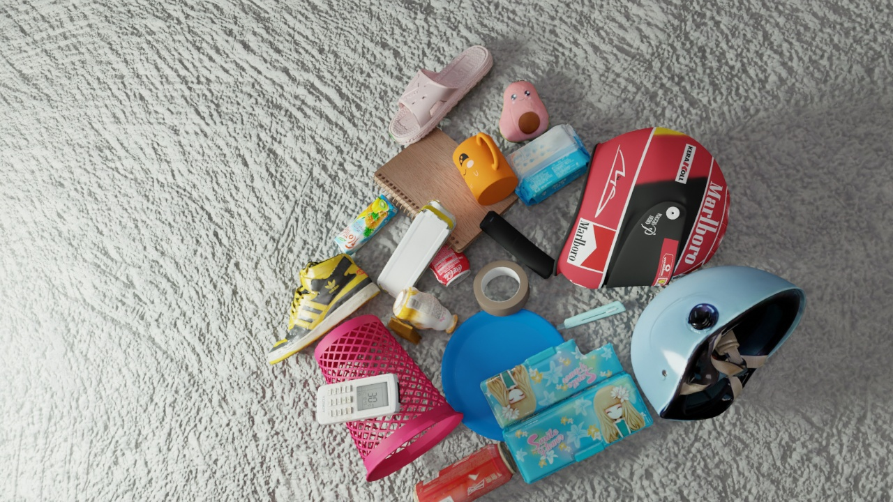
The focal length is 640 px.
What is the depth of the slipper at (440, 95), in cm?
116.0
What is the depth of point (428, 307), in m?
1.07
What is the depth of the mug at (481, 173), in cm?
107.9
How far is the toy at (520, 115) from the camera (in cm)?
113.9
